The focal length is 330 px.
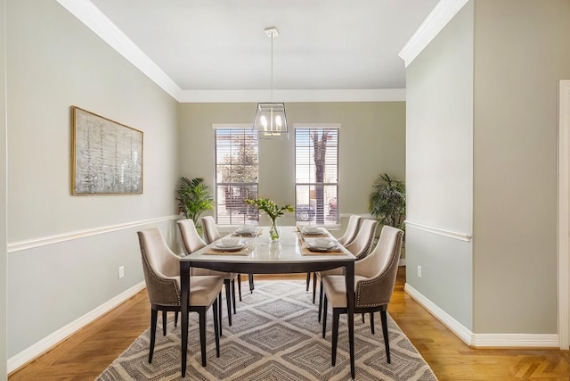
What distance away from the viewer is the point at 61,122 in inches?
107

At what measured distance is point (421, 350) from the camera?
8.31 ft

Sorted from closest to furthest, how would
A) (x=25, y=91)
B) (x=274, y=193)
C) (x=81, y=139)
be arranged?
(x=25, y=91)
(x=81, y=139)
(x=274, y=193)

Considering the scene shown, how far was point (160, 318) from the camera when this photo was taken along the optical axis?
3154 mm

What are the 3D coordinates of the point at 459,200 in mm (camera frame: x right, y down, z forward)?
(1492, 84, 2803)

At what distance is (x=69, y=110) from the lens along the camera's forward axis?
281 centimetres

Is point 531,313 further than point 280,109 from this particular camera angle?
No

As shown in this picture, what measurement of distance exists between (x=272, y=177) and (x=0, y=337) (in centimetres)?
426

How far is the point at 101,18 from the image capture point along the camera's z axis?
3.15 m

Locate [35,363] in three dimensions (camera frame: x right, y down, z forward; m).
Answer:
(-1.79, 1.24, 2.34)

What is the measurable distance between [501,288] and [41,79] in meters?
3.91

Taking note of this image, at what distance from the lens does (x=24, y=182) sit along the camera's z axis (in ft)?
7.65

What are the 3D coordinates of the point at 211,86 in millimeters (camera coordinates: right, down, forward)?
(-1189, -1687, 5293)

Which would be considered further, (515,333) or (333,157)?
(333,157)

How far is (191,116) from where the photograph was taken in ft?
18.4

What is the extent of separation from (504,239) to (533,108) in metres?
1.04

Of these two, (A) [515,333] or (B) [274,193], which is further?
(B) [274,193]

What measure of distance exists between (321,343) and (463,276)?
1.31 m

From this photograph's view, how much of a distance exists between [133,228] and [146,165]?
874 mm

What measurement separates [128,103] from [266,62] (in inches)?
69.9

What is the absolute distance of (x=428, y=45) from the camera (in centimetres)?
344

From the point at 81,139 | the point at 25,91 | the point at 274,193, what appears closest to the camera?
the point at 25,91

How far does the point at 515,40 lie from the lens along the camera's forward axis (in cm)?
255
